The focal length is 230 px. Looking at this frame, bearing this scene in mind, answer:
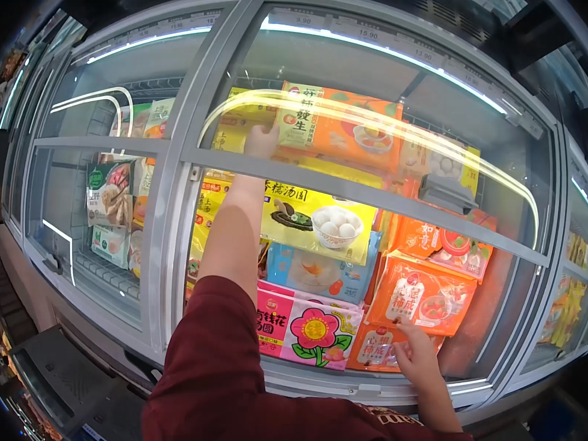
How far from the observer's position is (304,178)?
0.263 metres

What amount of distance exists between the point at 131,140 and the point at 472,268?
0.709m

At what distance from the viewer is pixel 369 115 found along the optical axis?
425mm

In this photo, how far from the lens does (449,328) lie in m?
0.417

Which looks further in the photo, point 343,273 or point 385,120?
point 343,273

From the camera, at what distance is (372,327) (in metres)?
0.461

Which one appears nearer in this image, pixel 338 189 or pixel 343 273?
pixel 338 189

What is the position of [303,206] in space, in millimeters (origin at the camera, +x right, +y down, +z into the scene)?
(19, -29, 478)

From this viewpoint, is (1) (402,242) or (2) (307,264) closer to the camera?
(1) (402,242)

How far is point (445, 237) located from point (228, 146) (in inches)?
22.45

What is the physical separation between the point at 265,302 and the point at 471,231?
42.7 centimetres

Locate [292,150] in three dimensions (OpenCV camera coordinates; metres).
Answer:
(-0.005, -0.160, 0.501)

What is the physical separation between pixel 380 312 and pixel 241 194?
1.230ft

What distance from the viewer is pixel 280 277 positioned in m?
0.511

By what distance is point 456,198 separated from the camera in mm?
231

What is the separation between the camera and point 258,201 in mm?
326

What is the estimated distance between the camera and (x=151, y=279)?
275mm

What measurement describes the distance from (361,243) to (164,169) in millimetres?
386

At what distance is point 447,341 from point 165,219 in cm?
69.7

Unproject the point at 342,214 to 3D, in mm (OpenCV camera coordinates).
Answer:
(101, -13, 468)

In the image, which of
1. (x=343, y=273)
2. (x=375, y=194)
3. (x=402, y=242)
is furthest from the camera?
(x=343, y=273)

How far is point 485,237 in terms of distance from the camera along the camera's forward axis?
0.236 m

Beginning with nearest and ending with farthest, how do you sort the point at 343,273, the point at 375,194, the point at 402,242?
the point at 375,194
the point at 402,242
the point at 343,273
